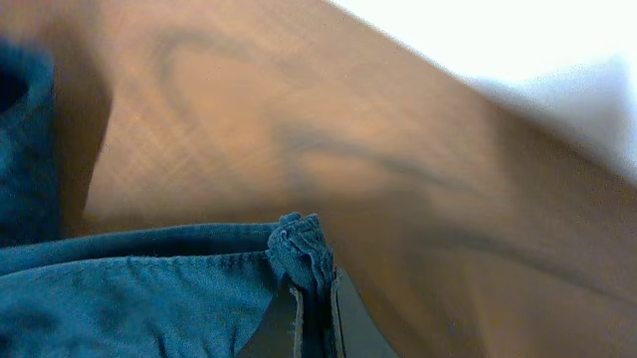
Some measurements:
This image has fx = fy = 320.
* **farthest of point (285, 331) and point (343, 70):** point (343, 70)
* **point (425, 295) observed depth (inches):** 6.4
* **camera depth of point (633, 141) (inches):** 6.1
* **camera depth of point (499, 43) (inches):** 6.4
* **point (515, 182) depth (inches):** 6.9
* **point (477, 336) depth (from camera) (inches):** 6.1
